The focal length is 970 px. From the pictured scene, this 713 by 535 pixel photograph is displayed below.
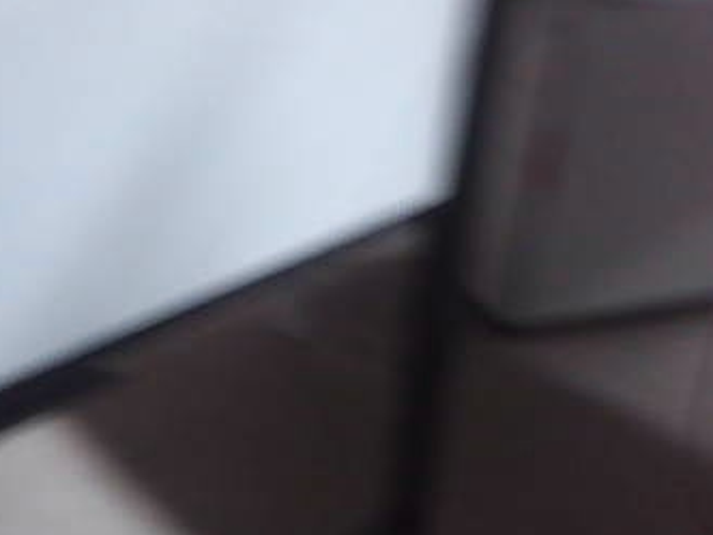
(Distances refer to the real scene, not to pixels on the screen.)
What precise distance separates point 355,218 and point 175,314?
0.151 metres

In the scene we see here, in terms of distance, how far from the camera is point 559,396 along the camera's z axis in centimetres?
156.0

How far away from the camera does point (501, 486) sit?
4.500 ft

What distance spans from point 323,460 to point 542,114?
643 mm

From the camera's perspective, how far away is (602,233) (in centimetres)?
166.6

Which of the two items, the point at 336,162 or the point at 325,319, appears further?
the point at 325,319

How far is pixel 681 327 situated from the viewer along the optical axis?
1762 mm

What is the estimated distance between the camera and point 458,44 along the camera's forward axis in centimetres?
66.5

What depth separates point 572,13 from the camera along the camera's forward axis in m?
1.474

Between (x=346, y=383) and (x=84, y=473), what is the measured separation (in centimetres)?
43.8

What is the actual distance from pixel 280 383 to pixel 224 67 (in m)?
1.066

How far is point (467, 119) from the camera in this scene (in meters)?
0.706

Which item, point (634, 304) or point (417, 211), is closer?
point (417, 211)

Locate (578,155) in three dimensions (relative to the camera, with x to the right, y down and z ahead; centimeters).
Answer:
(34.1, -17.3, 157.1)

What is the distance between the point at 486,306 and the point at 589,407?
1.076 feet

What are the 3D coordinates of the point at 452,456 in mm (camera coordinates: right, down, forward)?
(136, 271, 1417)

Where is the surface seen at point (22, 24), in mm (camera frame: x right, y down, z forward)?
(-150, -109, 427)

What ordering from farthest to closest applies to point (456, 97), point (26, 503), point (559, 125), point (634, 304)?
point (634, 304)
point (559, 125)
point (26, 503)
point (456, 97)

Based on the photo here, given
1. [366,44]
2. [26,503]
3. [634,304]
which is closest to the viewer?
[366,44]

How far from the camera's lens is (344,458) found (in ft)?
4.576

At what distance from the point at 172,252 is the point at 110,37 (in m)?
0.130

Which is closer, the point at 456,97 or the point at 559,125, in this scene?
the point at 456,97

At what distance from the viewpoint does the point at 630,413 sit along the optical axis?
5.037 feet
